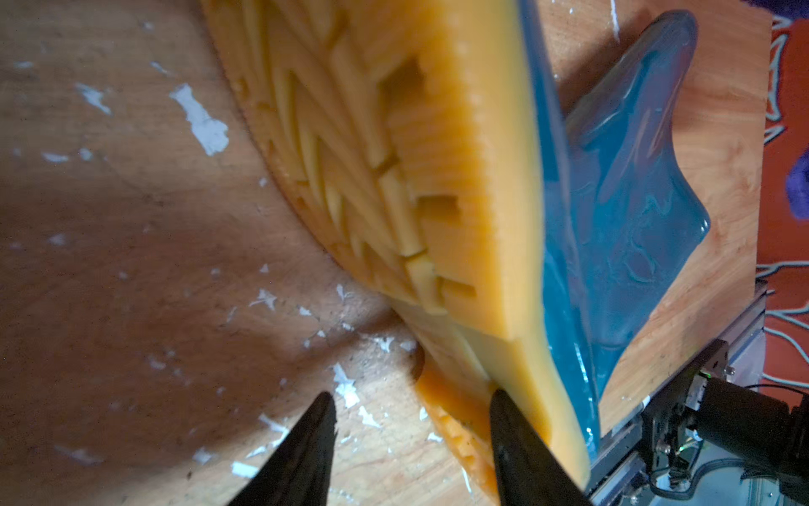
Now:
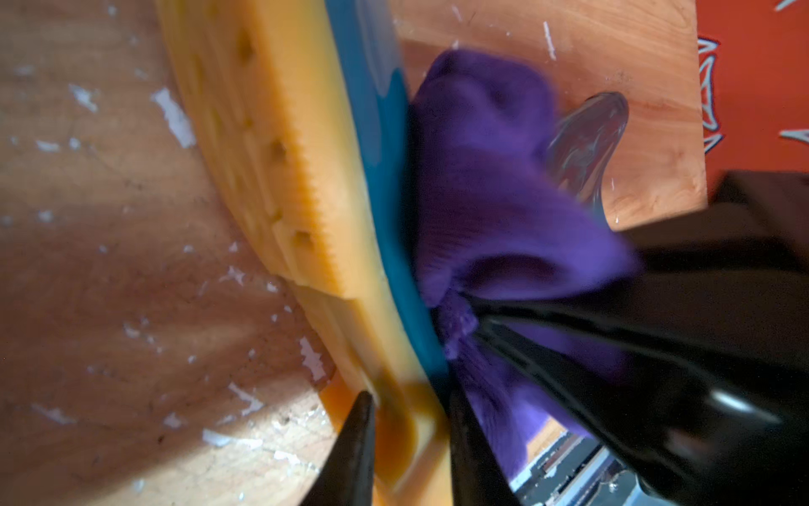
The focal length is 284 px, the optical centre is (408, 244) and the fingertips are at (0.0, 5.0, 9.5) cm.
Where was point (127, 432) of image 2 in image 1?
[155, 469]
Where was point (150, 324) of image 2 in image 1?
[176, 356]
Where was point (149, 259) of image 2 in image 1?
[174, 285]
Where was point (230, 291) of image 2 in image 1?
[261, 315]
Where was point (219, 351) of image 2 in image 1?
[250, 381]
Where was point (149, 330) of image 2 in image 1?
[175, 361]
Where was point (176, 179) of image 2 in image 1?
[201, 192]
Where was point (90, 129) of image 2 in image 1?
[104, 136]
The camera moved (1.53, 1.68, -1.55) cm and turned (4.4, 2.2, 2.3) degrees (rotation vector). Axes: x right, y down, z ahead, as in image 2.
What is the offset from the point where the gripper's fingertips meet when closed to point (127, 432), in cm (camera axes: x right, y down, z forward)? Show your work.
Same point in image 1: (155, 469)
Lens distortion: small
Without the rotation = (155, 469) rotated by (-4.4, -2.2, -2.3) degrees = (126, 528)
Parallax in y = 528 - 432 = 96 px
Pixels from centre = 528 - 244 = 284 px
Depth = (focal length × move down - pixels from centre × move ahead) / parallax = (284 × 1.68 - 284 × (-1.55)) / 96 = (477.12 - (-440.2)) / 96 = 917.32 / 96 = 9.6 cm
Right of the camera ≈ -9.5 cm
Down from the camera ≈ 5.9 cm
From the fingertips = (right, down, depth) - fingertips = (-9.5, 5.9, 9.6) - (0.0, 5.0, 9.5) = (-9.5, 0.9, 0.1) cm
Between the fingers? no
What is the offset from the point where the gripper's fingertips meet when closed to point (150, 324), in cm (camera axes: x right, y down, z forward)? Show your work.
Same point in image 1: (176, 356)
Lens distortion: small
Without the rotation = (176, 356) rotated by (-4.4, -2.2, -2.3) degrees = (154, 397)
Parallax in y = 397 - 324 = 73 px
Pixels from centre = 397 - 244 = 153 px
Depth = (focal length × move down - pixels from centre × move ahead) / parallax = (284 × 1.68 - 153 × (-1.55)) / 73 = (477.12 - (-237.15)) / 73 = 714.27 / 73 = 9.8 cm
Right of the camera ≈ -9.0 cm
Down from the camera ≈ 2.6 cm
From the fingertips = (right, down, depth) - fingertips = (-9.0, 2.6, 9.8) - (0.0, 5.0, 9.5) = (-9.0, -2.4, 0.3) cm
Between the fingers? no
